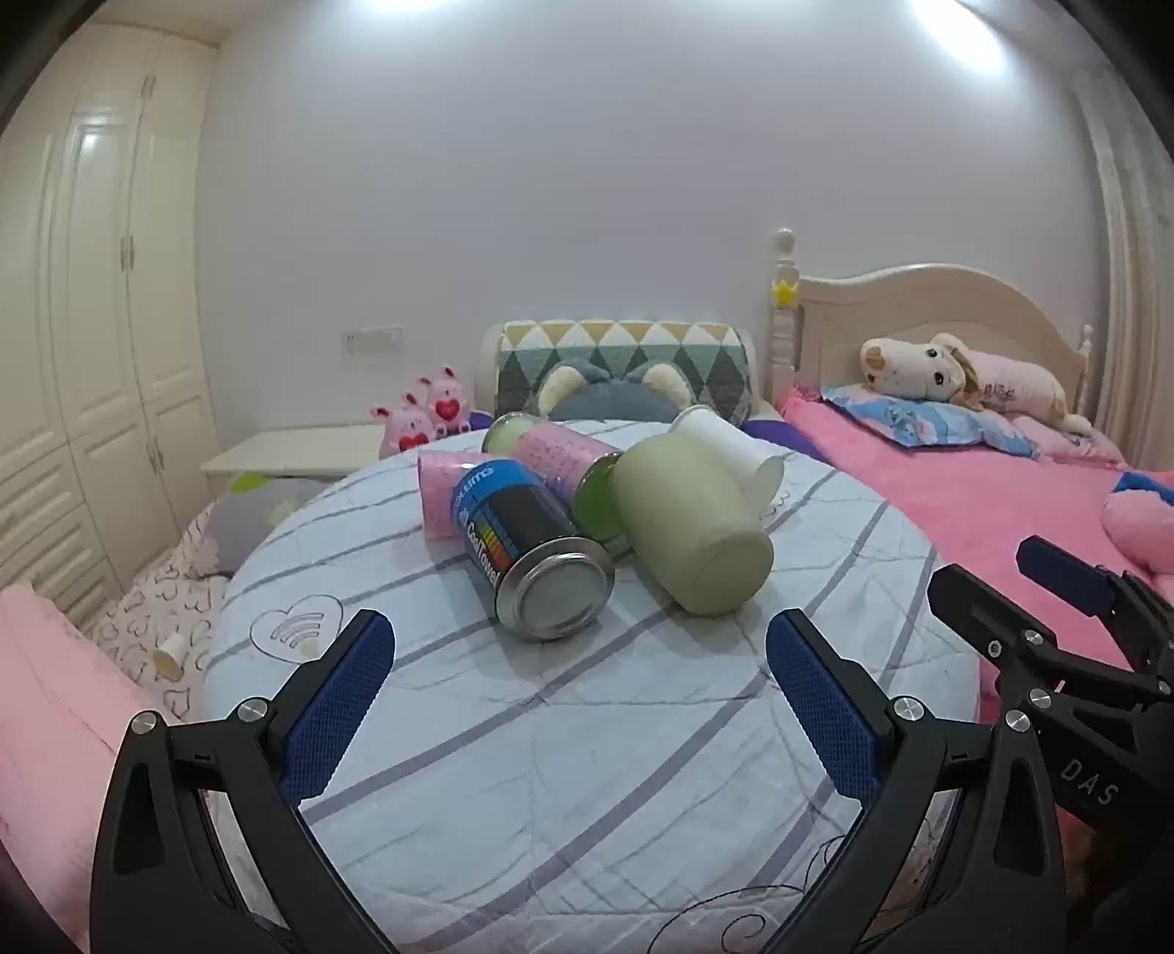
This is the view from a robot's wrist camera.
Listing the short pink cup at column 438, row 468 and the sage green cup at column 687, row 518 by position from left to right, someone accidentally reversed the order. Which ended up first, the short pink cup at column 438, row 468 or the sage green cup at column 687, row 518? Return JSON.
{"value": "the sage green cup"}
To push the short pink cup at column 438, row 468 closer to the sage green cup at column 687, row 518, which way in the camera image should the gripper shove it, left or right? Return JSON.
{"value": "right"}
